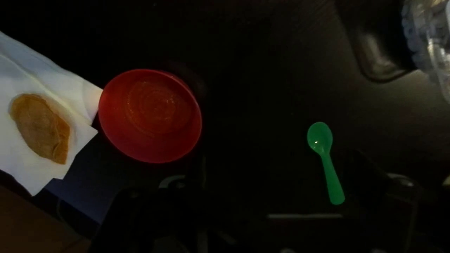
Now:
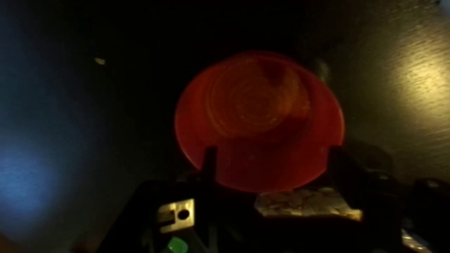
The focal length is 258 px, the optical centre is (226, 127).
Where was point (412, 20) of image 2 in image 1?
out of view
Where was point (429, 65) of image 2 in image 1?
out of view
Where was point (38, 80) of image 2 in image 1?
out of view
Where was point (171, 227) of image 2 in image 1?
on the gripper
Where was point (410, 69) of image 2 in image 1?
out of view
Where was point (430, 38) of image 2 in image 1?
out of view
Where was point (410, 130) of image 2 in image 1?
out of view
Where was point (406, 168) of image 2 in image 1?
out of view
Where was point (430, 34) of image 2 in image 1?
out of view
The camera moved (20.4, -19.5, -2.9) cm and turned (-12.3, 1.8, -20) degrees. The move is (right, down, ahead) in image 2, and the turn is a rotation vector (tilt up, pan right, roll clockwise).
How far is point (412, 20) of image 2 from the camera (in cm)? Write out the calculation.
In image 1: out of view, so can't triangulate
Depth ≈ 16.6 cm
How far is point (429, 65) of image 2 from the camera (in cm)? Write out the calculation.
In image 1: out of view, so can't triangulate
Depth ≈ 17.9 cm
